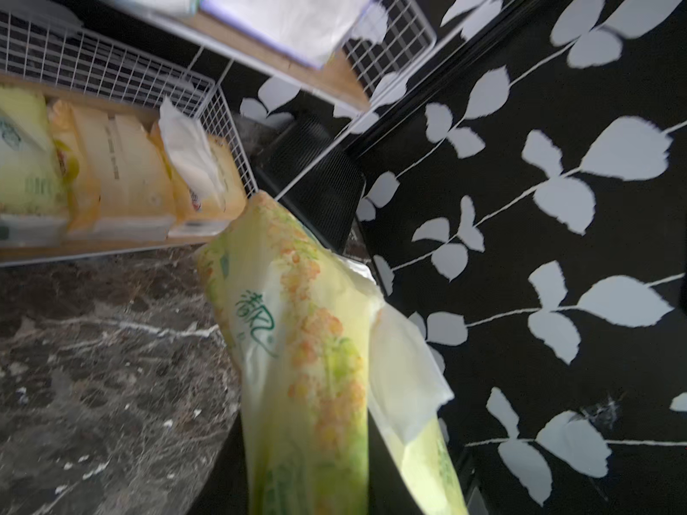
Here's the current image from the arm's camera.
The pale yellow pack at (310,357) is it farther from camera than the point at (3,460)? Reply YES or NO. NO.
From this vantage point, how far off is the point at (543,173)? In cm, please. 59.6 centimeters.
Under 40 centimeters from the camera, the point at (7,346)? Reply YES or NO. YES.
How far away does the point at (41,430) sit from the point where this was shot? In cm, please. 19.8 centimeters.
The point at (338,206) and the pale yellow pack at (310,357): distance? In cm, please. 49.8 centimeters.
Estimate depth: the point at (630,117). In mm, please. 528 millimeters.
